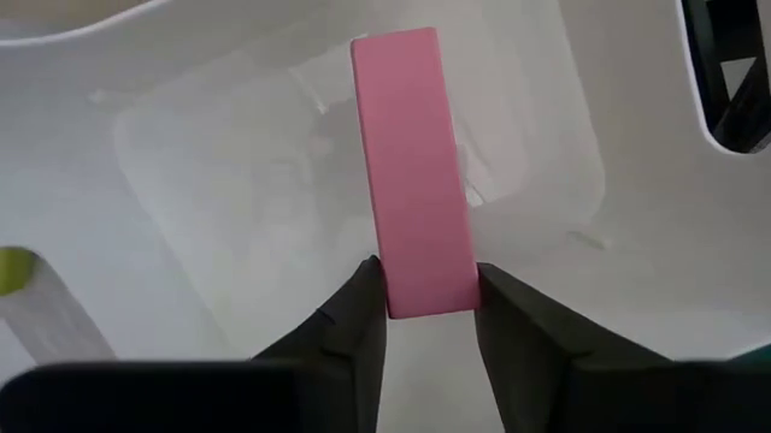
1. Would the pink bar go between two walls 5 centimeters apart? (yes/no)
yes
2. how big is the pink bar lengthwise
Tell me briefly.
close to 7.2 centimeters
